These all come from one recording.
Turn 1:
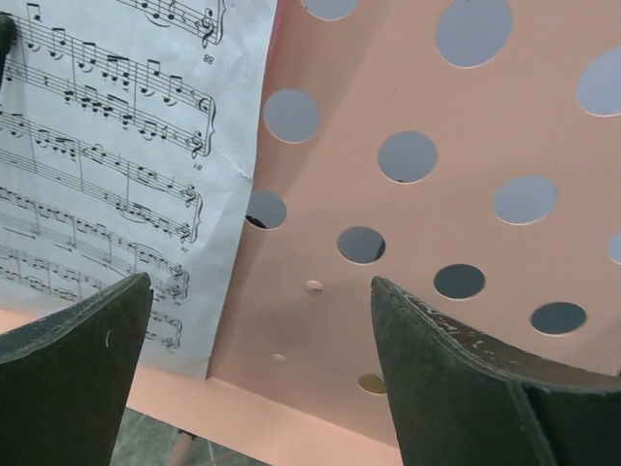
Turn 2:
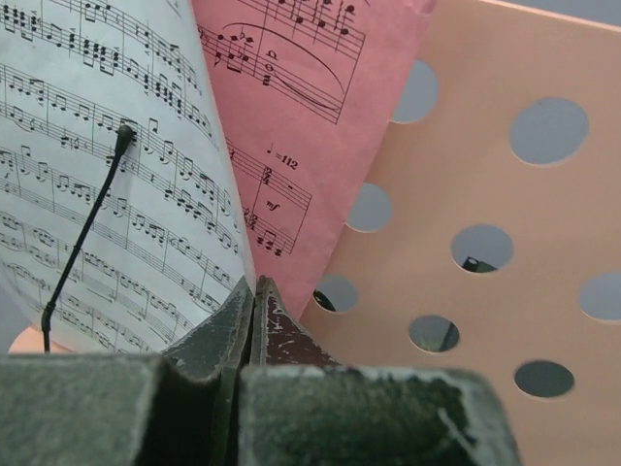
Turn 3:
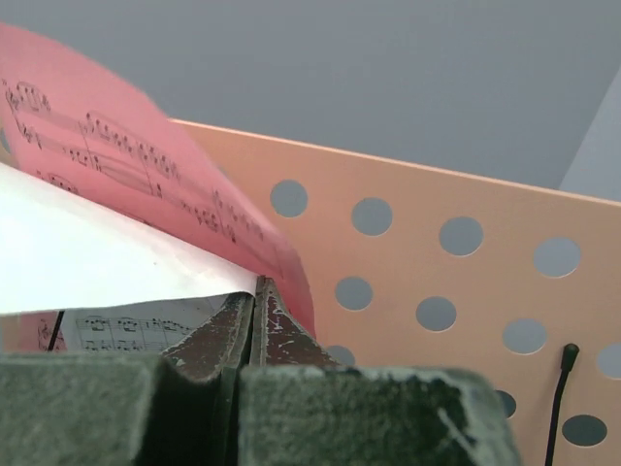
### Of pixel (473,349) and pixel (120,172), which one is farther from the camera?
When pixel (120,172) and pixel (473,349) are compared by camera distance, the farther is pixel (473,349).

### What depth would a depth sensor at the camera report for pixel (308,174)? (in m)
Relative to the camera, pixel (308,174) sits at a depth of 0.210 metres.

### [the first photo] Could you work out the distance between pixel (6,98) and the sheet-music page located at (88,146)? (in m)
The real-world distance between pixel (6,98) and the sheet-music page located at (88,146) is approximately 0.037 metres.

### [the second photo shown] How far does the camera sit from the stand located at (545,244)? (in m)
The distance between the lens and the stand located at (545,244) is 0.142 metres.

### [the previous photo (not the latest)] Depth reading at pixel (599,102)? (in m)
The camera is separated from pixel (599,102) by 0.120 metres.

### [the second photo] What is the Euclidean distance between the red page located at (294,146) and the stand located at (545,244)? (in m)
Straight-line distance, the red page located at (294,146) to the stand located at (545,244): 0.089 metres.

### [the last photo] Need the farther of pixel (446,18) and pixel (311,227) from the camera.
Of pixel (446,18) and pixel (311,227), the one with the larger depth is pixel (446,18).

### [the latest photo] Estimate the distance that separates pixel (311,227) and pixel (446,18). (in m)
Measured point to point, pixel (311,227) and pixel (446,18) are 0.619 metres apart.

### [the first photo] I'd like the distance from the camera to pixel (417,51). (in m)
Measured from the camera, pixel (417,51) is 0.128 metres away.

